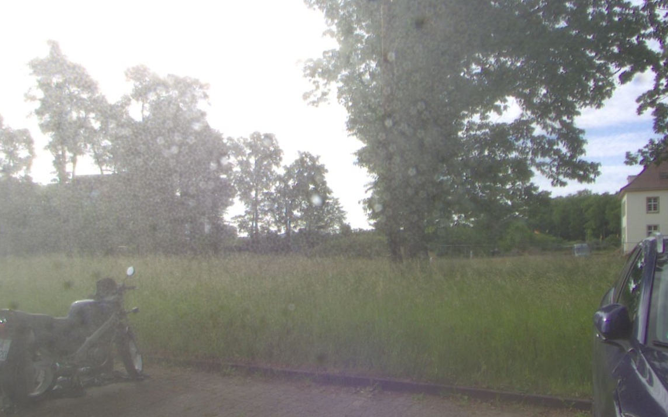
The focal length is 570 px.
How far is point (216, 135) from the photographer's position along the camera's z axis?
179 ft

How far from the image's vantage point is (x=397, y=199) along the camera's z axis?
21707mm

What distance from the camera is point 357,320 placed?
748 cm

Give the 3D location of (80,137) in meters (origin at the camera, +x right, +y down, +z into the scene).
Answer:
(-23.96, -6.47, 52.60)

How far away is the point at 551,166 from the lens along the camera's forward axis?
28.4 metres

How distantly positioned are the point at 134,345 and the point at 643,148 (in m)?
47.3

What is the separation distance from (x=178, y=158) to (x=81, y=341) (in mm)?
57346

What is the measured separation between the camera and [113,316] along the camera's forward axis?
20.2ft

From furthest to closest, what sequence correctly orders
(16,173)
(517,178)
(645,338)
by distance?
(16,173) > (517,178) > (645,338)

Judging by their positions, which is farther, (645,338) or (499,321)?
(499,321)

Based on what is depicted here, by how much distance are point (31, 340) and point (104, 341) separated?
3.13 feet

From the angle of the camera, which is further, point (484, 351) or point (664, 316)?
point (484, 351)

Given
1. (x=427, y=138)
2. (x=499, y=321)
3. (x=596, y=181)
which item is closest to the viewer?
(x=499, y=321)

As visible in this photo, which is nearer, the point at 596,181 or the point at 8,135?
the point at 596,181

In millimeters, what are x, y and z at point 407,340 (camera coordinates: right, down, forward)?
(877, 1535, 7004)

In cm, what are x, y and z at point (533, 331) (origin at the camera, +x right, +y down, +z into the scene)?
(226, 137, 680)

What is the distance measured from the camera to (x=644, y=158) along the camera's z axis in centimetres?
4702

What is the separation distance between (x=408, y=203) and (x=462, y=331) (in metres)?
14.5

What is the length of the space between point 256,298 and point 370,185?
73.1ft

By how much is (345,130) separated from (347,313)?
2271 cm

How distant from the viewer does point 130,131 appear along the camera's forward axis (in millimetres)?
57478

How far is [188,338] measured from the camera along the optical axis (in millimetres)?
7830

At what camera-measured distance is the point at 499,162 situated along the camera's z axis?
85.4 feet
